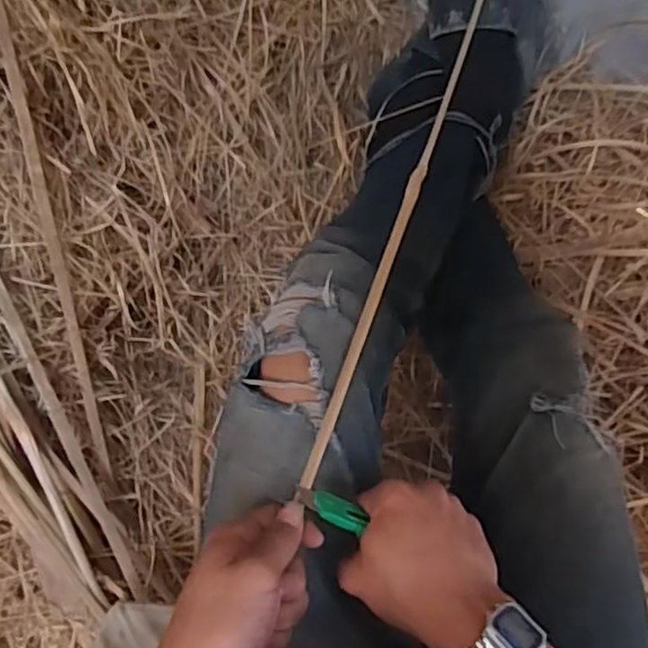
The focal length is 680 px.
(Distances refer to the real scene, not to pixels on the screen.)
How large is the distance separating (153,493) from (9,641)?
22.2 centimetres

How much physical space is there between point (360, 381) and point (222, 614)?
0.200 metres

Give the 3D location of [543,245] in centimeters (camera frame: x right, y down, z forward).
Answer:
(27.0, -9.6, 84.4)

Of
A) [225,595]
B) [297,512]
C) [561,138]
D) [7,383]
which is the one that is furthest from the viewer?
[561,138]

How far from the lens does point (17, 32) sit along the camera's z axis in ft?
2.172

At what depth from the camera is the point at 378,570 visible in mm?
426

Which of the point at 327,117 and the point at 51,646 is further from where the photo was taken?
the point at 327,117

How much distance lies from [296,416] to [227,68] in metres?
0.521

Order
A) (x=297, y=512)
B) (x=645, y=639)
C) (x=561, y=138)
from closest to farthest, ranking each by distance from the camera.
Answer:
(x=297, y=512) < (x=645, y=639) < (x=561, y=138)

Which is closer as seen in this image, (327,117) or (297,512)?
(297,512)

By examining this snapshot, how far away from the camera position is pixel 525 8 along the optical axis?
80.0 cm

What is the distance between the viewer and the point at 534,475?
1.783ft

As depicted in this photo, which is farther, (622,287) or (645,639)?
(622,287)

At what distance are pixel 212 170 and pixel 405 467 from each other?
42.7 cm

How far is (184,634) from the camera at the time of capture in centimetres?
36.3

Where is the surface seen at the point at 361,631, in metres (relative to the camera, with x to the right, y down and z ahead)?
(0.026, 0.211, 0.456)

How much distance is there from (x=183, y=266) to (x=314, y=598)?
45.3cm

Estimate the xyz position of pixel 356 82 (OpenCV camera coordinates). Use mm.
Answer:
(45, -340, 970)

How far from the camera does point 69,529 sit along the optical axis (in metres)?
0.704

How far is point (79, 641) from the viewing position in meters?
0.728

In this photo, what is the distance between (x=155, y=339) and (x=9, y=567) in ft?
0.985

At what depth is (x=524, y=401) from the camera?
569 mm

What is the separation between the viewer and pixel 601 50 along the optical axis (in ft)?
2.935
